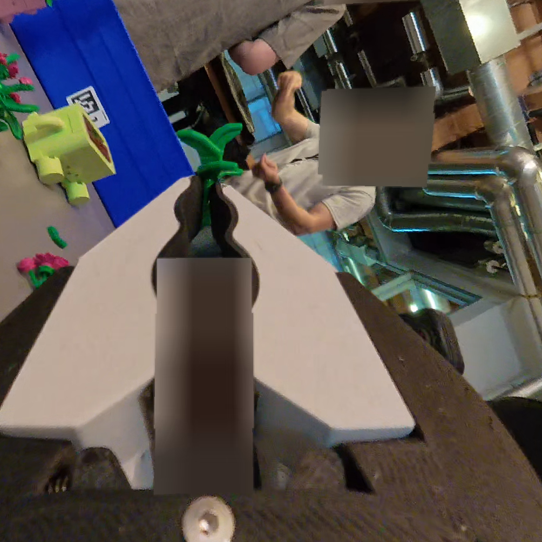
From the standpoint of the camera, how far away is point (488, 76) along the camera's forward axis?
8.718 ft

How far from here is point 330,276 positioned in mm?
97

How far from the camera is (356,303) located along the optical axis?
0.09 meters

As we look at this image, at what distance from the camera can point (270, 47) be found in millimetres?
1124

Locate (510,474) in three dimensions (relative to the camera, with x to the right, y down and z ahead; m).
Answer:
(0.031, 0.027, 0.067)

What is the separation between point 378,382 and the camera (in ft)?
0.25

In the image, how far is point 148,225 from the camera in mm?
105

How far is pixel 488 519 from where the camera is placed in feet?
0.20

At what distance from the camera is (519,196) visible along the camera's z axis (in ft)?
8.72

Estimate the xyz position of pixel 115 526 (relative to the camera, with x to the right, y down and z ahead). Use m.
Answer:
(-0.018, 0.029, 0.051)

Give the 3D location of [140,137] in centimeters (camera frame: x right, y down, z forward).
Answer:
(-13.9, -14.3, 42.7)

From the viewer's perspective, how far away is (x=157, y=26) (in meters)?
1.01
